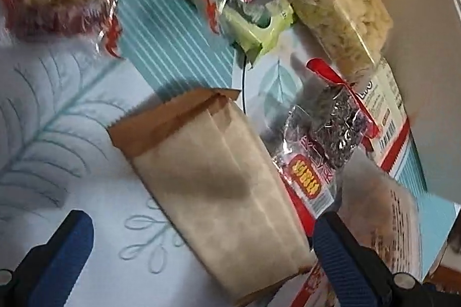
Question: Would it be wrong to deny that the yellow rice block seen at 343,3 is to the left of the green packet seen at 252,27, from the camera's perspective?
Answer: No

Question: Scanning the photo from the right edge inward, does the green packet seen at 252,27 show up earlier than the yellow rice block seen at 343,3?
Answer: No

